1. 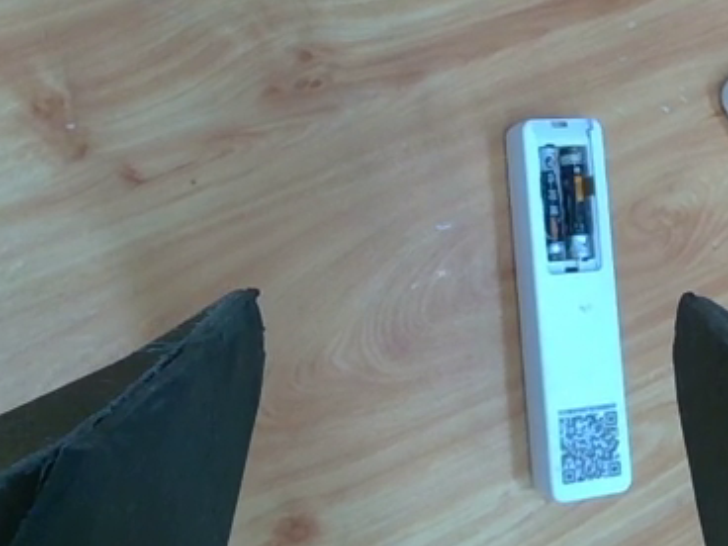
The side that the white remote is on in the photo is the right.
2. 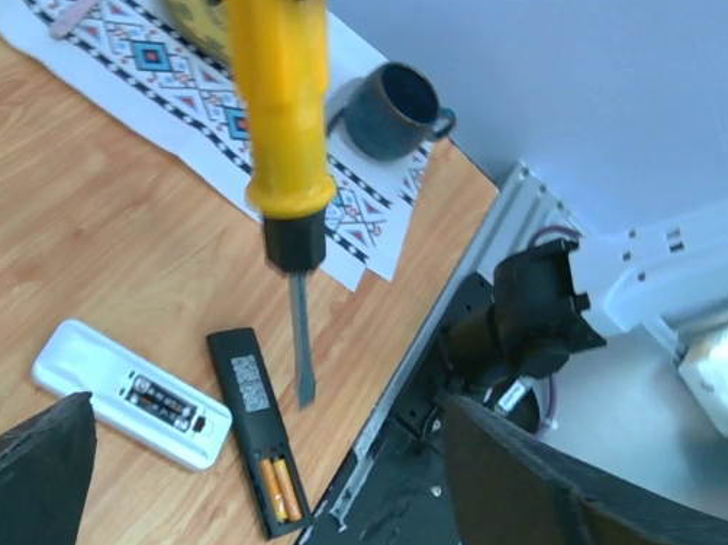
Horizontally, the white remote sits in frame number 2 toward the left.
